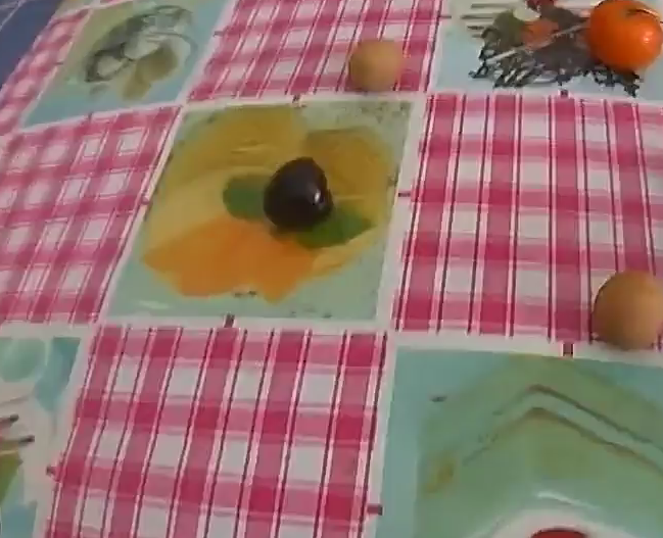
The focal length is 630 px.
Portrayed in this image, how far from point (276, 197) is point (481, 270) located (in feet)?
0.27

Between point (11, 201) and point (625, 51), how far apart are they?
0.31m

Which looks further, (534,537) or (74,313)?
(74,313)

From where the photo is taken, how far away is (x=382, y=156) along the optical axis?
0.864 ft

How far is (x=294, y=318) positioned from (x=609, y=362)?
0.11m

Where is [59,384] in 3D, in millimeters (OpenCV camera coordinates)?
(-113, 41, 239)

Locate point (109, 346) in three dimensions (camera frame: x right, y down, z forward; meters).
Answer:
(-0.090, 0.028, 0.242)

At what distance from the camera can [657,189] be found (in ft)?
0.74

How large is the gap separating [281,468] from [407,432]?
0.142ft

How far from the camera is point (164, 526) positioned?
0.20m

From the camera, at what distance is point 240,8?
13.92 inches

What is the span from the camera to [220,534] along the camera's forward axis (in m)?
0.19

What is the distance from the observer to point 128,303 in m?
0.25

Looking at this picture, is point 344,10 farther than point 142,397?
Yes

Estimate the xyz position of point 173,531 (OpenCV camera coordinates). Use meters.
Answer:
(-0.056, 0.085, 0.194)

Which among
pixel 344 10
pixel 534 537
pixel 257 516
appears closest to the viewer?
pixel 534 537

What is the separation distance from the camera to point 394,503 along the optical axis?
0.18 meters

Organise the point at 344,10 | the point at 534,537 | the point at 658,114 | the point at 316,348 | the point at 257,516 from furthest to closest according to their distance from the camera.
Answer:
the point at 344,10 → the point at 658,114 → the point at 316,348 → the point at 257,516 → the point at 534,537

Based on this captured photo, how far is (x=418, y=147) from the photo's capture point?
0.26 meters

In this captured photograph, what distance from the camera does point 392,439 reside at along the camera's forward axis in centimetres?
19.5

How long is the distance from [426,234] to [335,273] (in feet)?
0.12

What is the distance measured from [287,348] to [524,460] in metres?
0.09

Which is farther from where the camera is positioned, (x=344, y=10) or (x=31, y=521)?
(x=344, y=10)
